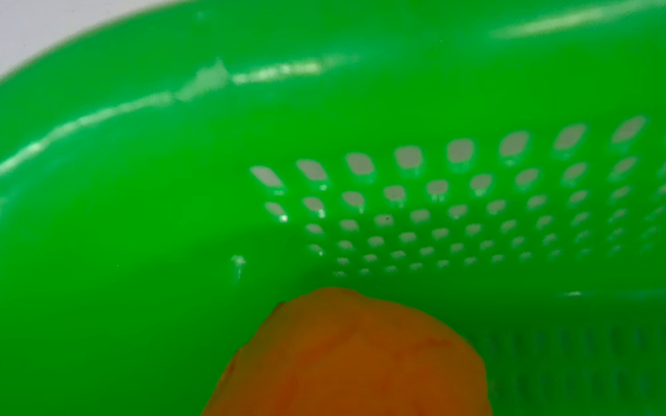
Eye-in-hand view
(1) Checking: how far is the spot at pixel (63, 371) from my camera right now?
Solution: ~0.080 m.
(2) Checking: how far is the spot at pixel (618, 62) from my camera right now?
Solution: ~0.049 m.
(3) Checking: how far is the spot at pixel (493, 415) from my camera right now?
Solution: ~0.125 m.
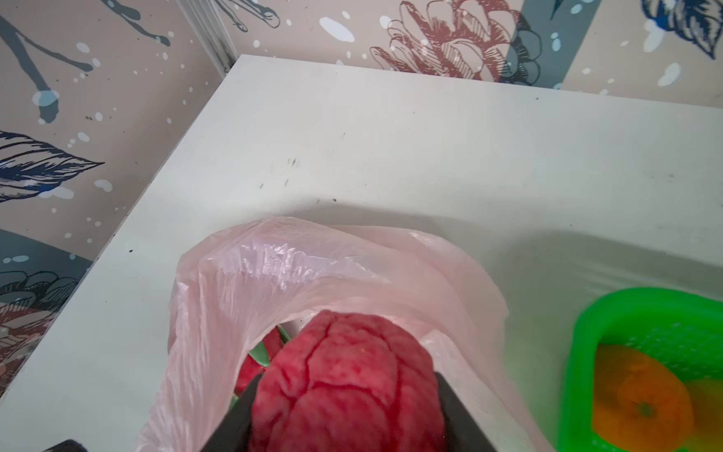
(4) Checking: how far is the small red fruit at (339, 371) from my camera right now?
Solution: ~0.071 m.
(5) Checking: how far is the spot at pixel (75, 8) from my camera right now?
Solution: ~0.372 m.
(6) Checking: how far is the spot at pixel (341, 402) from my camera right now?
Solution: ~0.066 m.
